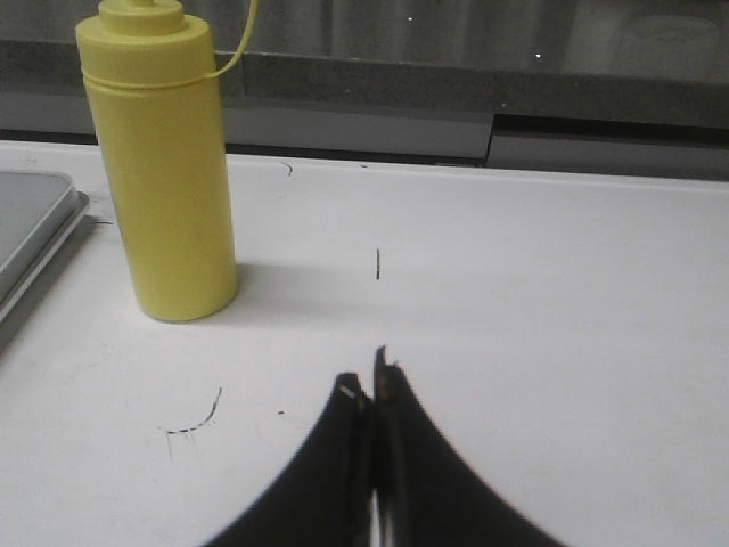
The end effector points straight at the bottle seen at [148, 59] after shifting 4 inches to the left and 3 inches up.
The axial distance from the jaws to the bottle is 7 inches.
